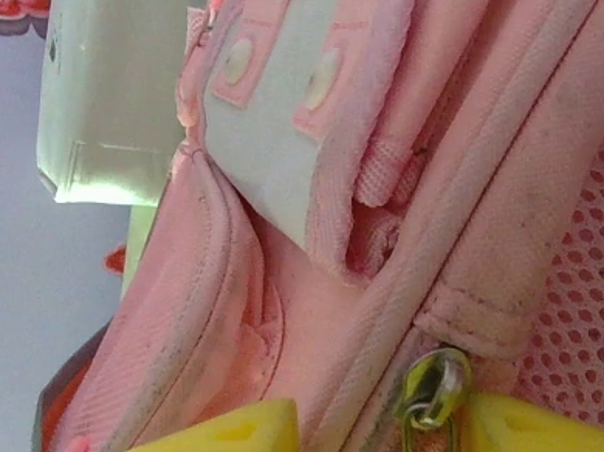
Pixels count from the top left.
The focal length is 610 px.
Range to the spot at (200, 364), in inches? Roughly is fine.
5 in
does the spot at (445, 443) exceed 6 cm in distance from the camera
yes
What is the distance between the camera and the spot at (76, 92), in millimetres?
465 mm
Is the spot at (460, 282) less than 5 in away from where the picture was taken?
yes
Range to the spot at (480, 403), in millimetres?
84 mm
